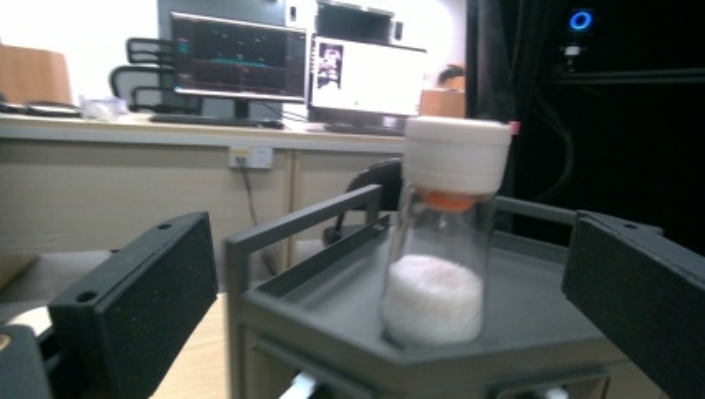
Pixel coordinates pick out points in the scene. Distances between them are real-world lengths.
[request] distance between the point at <45, 240> and the point at <27, 158>? Reply in plain English.
[reply] Roughly 0.3 m in a straight line.
[request] From where the camera stands, is the point at <386, 93> or the point at <34, 135> closer? Reply in plain English.
[reply] Closer: the point at <34, 135>
[request] What's the depth of the point at <185, 88> in this frame? Reply in plain English.
[reply] It's about 1.7 m away.
[request] I want to know how far the point at <418, 35> is from the camera. Reply in plain English.
[reply] The point at <418, 35> sits about 2.5 m away.
[request] What's the camera depth reading for the point at <45, 240>? Reply in plain English.
[reply] 1.4 m, roughly.
[request] From the camera, how far is the point at <290, 133>? Reply in plain English.
[reply] Estimated at 1.6 m.
[request] From this vantage point, how far off is the point at <27, 158>? Reply in plain English.
[reply] About 1.3 m.
